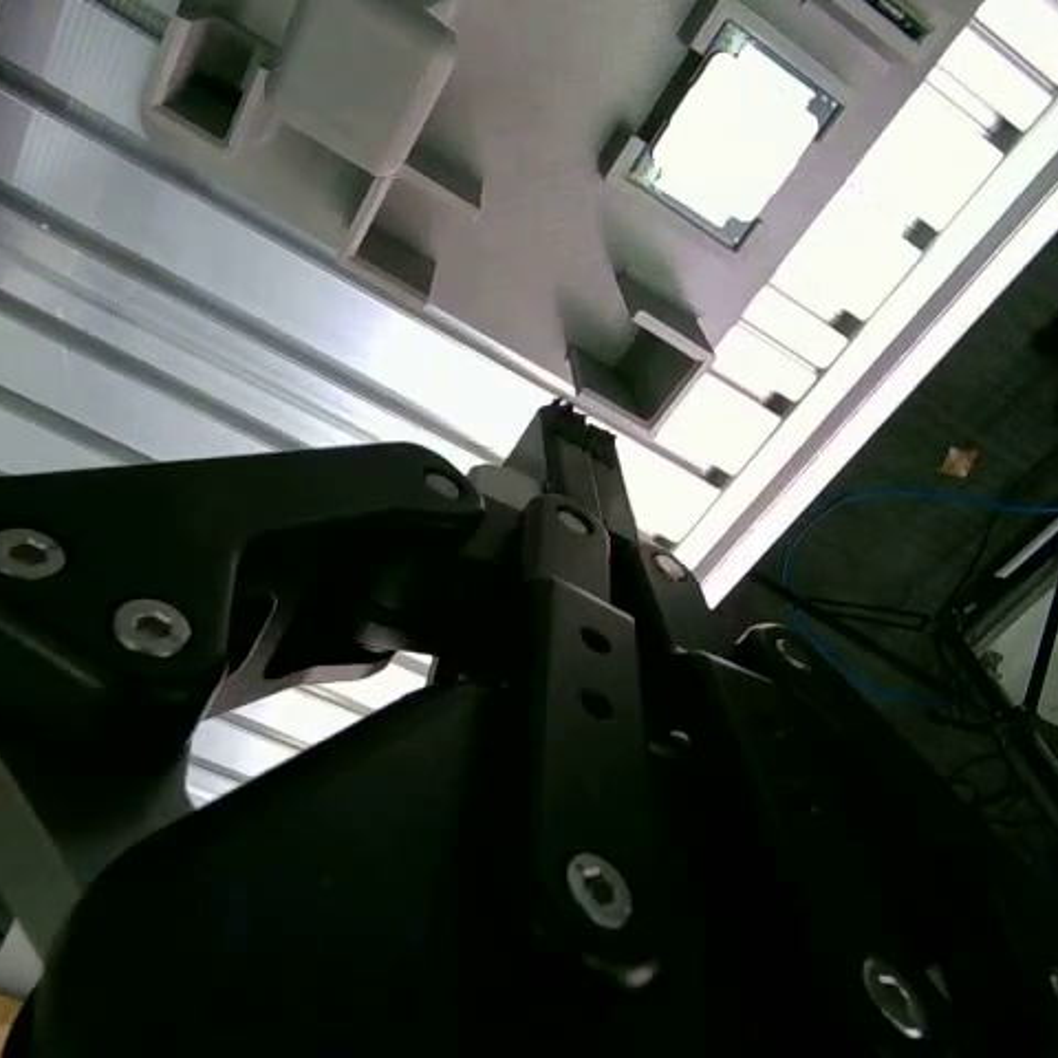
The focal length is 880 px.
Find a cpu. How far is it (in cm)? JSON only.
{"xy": [730, 139], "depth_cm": 28.0}
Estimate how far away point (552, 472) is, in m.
0.149
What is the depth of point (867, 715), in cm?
11.5
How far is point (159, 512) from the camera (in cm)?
9.0
